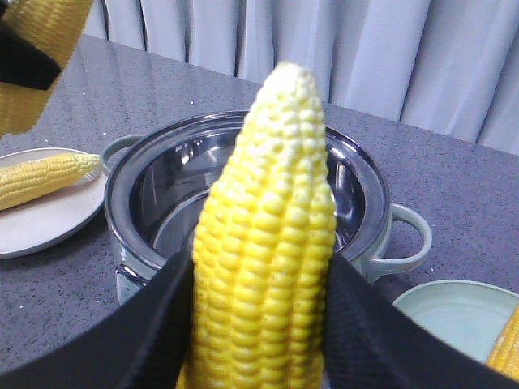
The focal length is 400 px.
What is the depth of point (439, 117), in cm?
66.0
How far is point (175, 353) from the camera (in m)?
0.092
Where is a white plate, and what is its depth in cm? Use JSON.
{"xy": [36, 224], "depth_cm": 46.8}
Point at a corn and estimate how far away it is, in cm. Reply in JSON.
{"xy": [26, 181], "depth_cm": 47.5}
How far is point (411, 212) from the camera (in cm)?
33.5
